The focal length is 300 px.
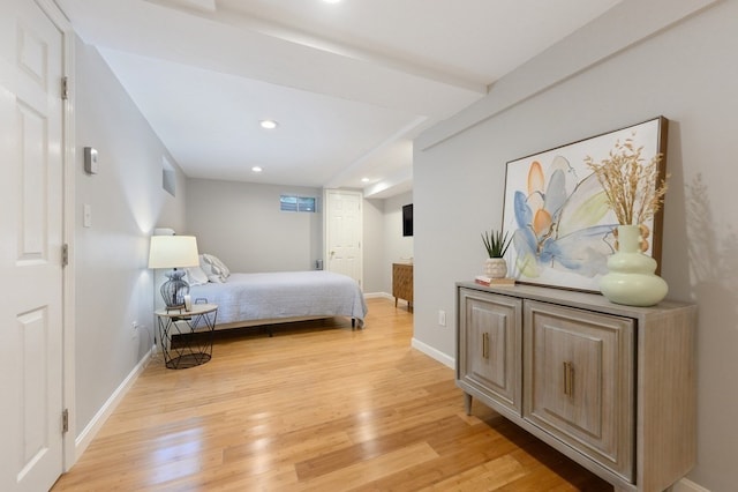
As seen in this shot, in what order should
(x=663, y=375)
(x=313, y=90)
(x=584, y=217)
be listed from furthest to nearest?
(x=313, y=90) > (x=584, y=217) > (x=663, y=375)

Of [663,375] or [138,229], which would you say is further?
[138,229]

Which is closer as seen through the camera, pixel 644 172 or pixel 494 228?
pixel 644 172

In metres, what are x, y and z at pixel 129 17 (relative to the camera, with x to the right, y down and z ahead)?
(-1.16, -1.10, 1.47)

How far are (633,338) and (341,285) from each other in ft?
10.5

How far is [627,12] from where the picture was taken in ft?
4.78

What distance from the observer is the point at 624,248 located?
1281 millimetres

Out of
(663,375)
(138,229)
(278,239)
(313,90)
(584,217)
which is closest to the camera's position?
(663,375)

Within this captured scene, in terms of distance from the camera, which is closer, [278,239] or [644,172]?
[644,172]

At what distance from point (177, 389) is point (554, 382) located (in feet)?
8.30

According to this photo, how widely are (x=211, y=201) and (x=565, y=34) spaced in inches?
213

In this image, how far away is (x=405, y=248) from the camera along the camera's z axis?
5895mm

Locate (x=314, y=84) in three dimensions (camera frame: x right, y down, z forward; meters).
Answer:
(-0.38, -1.11, 2.09)

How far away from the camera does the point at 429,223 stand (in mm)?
2977

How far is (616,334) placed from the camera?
1173mm

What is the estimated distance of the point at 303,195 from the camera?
242 inches

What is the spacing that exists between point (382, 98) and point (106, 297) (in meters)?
2.30

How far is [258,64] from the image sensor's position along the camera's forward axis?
6.06ft

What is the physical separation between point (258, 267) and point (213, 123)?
10.8 feet

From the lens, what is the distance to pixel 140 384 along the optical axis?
7.84 feet

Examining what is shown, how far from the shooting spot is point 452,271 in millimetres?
2670

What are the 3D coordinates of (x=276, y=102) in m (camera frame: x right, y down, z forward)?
(-0.79, -1.22, 2.58)

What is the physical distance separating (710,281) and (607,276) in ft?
1.23
